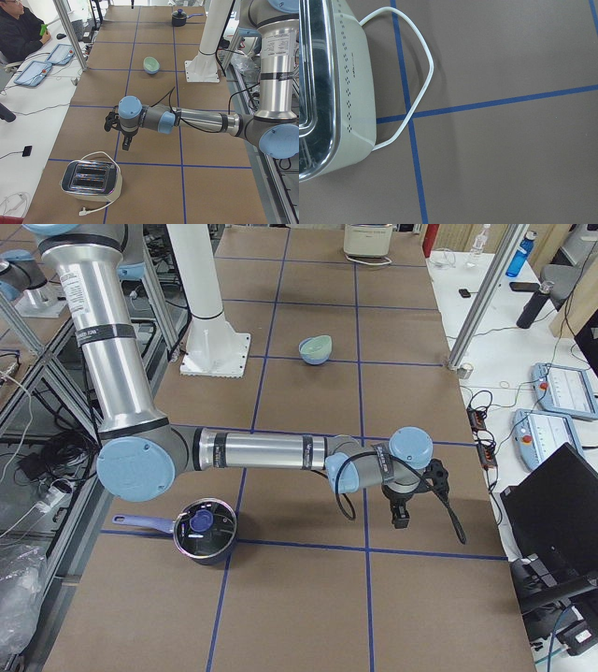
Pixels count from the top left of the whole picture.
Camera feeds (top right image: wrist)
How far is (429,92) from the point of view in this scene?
39.7 centimetres

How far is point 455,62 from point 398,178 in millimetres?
233

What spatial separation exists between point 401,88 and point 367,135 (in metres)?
0.118

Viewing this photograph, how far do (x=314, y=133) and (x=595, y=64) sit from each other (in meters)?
0.489

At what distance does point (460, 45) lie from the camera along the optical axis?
16.20 inches

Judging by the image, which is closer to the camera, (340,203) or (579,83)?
(340,203)

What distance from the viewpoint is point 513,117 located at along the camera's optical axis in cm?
40.4

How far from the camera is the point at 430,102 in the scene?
0.395 metres

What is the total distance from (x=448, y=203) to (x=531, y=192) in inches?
5.96

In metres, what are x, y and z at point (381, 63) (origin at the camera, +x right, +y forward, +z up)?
(-0.123, 0.396, 0.089)

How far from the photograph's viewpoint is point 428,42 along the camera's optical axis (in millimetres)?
407

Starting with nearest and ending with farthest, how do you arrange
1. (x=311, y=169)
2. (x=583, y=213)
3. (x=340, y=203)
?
(x=311, y=169)
(x=340, y=203)
(x=583, y=213)

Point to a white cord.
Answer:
[431, 68]

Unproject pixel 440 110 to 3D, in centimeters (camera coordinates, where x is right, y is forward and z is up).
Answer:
(-1.4, 39.5, 0.5)

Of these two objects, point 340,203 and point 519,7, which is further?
point 519,7

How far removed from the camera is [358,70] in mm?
288

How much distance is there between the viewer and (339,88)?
21.6 cm

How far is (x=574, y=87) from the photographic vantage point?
1.380ft
